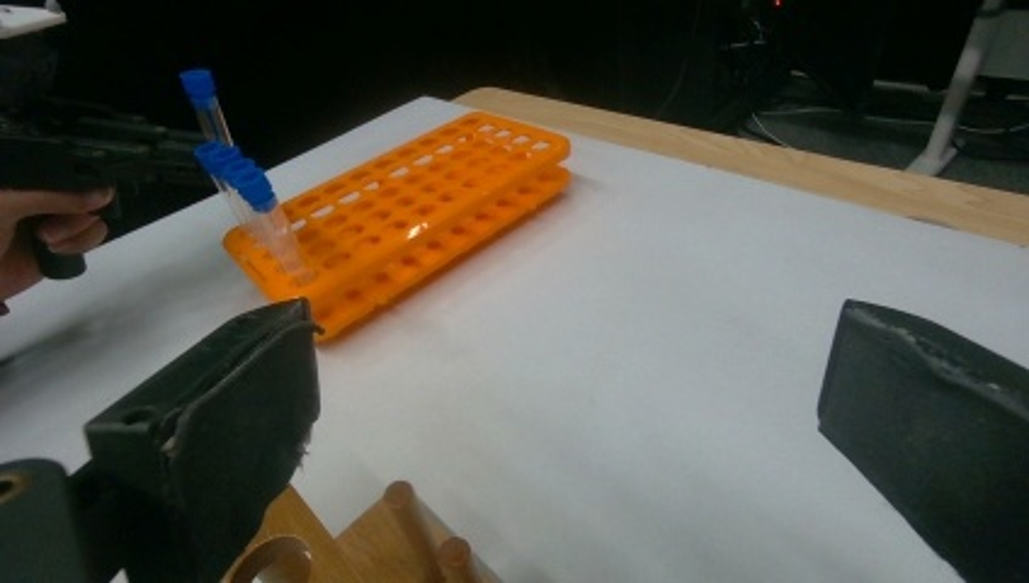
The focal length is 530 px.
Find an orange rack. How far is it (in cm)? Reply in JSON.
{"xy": [387, 222], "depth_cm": 35.4}
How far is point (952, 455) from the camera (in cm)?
6.5
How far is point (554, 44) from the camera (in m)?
1.61
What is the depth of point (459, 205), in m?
0.36
